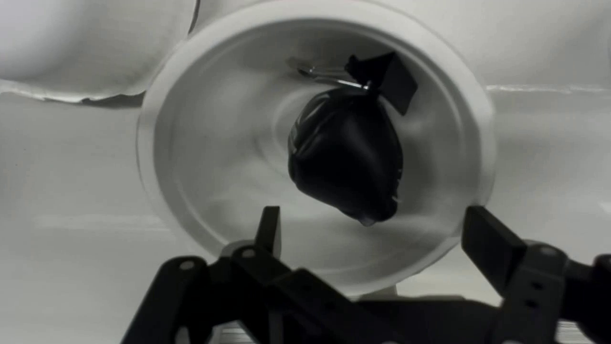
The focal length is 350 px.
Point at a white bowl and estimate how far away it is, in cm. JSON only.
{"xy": [226, 99], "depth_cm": 17.6}
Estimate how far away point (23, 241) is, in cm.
27.2
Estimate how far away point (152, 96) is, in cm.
15.2
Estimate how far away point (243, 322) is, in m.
0.116
